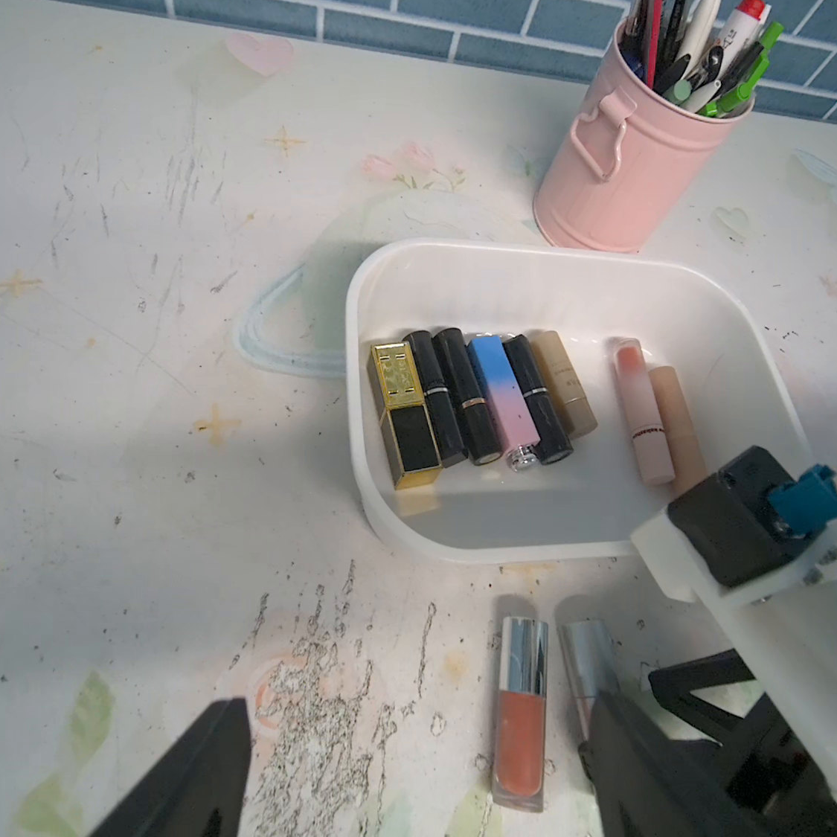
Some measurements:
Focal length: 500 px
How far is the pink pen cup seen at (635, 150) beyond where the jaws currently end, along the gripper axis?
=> The pink pen cup seen at (635, 150): 28 cm.
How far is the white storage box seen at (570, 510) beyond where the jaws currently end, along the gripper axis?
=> The white storage box seen at (570, 510): 18 cm.
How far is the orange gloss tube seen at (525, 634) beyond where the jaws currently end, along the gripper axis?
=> The orange gloss tube seen at (525, 634): 12 cm.
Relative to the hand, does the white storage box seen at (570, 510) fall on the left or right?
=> Hmm, right.
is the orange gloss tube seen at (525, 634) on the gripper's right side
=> Yes.
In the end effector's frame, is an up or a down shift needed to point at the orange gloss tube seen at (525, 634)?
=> It's down.
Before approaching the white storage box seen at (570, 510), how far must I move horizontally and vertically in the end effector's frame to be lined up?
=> The gripper should go 9 cm right and 9 cm down.
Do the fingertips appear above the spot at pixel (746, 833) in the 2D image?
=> Yes.
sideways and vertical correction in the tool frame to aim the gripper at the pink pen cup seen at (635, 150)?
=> The sideways and vertical offset from the gripper's axis to the pink pen cup seen at (635, 150) is 13 cm right and 9 cm up.
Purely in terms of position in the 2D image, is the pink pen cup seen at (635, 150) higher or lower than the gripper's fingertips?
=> The pink pen cup seen at (635, 150) is higher in the 2D image.
